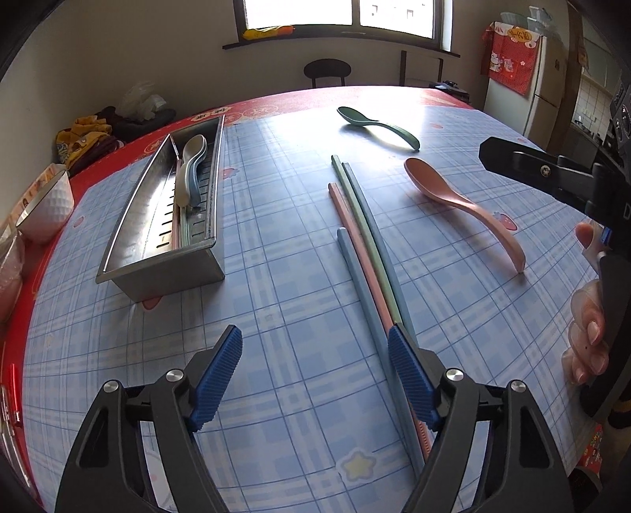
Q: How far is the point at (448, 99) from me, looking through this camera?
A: approx. 500 mm
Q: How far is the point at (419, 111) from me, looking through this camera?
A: approx. 388 mm
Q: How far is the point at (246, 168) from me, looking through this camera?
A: approx. 255 mm
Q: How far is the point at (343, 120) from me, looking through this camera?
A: approx. 341 mm
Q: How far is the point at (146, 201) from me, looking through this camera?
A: approx. 201 mm
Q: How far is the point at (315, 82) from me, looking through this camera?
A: approx. 1036 mm
